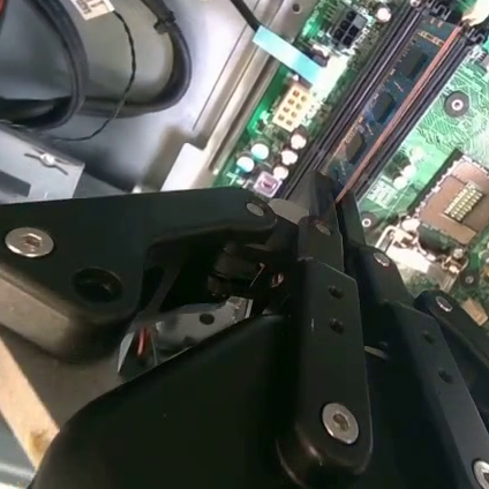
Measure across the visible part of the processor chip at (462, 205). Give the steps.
Real size ~ 3.9 cm
Endpoints: (442, 232), (488, 173)
Size in the image = sqrt((488 - 442)**2 + (232 - 173)**2) = 75 px
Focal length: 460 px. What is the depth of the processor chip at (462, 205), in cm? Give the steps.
Distance = focal length * real size / size in the image = 460 * 3.9 / 75 = 23.9 cm
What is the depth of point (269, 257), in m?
0.11
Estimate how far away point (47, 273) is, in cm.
6.6
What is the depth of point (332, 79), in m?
0.20
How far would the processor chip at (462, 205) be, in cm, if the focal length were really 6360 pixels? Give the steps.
Distance = focal length * real size / size in the image = 6360 * 3.9 / 75 = 330.7 cm
